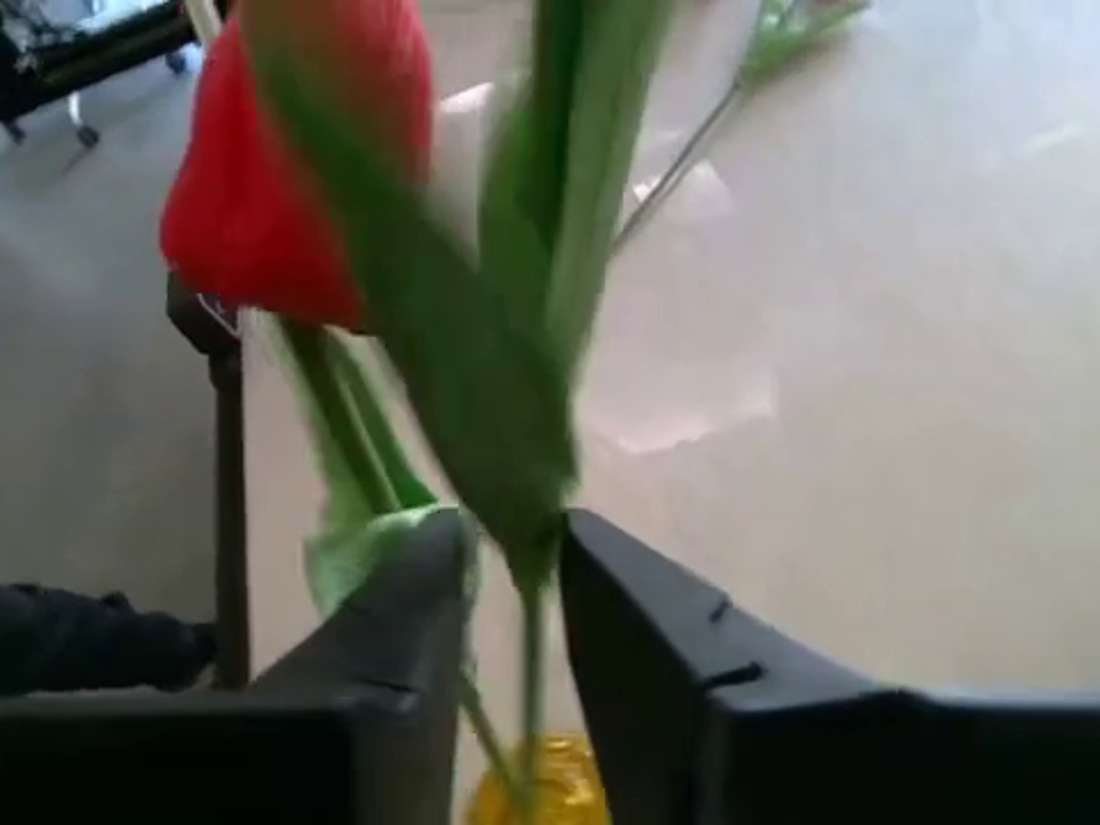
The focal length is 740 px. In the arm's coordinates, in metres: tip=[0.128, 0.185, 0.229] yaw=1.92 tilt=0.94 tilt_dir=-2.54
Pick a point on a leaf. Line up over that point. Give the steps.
Leaf: at (585, 248)
Where the gripper would land: (526, 539)
Error right in the picture ~ 0.015 m
Error up in the picture ~ 0.031 m
Picture right, in the arm's axes = (cos(yaw), sin(yaw)) = (cos(1.92), sin(1.92)) = (-0.342, 0.940)
Picture up, in the arm's axes = (-sin(yaw), cos(yaw)) = (-0.940, -0.342)
Move = error right * picture right + error up * picture up = 0.015 * (-0.342, 0.940) + 0.031 * (-0.940, -0.342) = (-0.034, 0.003) m
Target = tip + move = (0.128, 0.185) + (-0.034, 0.003) = (0.094, 0.188) m
Distance to move = sqrt((-0.034)**2 + 0.003**2) = 0.034 m
Lined up to begin with (within 0.02 m)? 0.034 >= 0.02, so no
